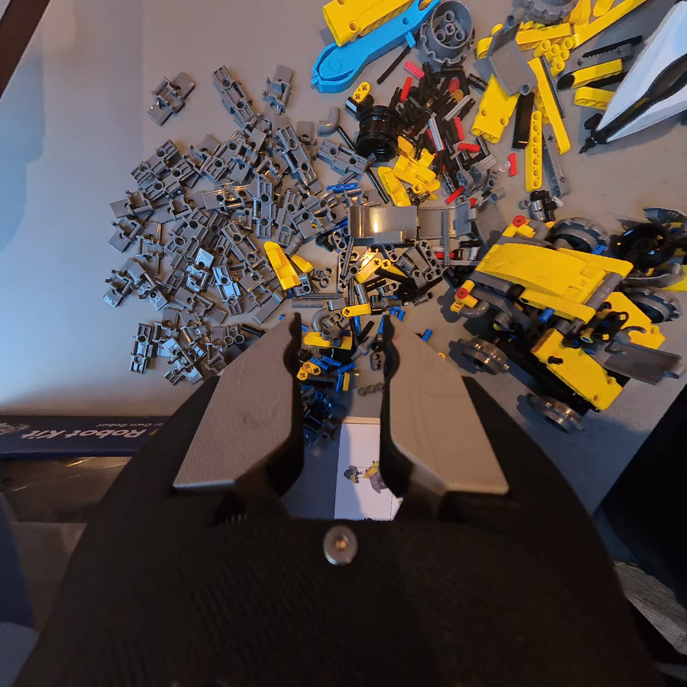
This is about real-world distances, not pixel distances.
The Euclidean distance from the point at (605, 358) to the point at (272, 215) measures 10.5 inches.
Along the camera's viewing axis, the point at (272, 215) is 8.3 inches out.
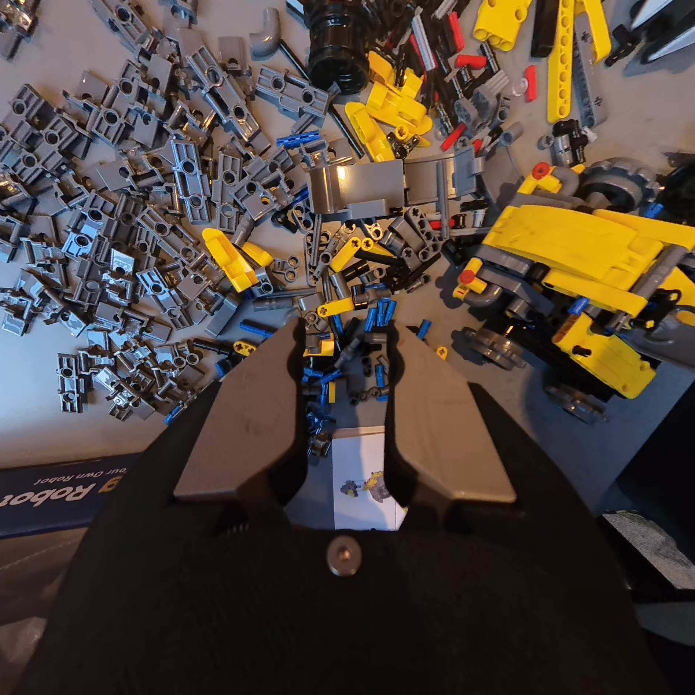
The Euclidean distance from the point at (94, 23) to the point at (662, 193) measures 12.9 inches.
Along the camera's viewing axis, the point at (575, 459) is 9.9 inches out.
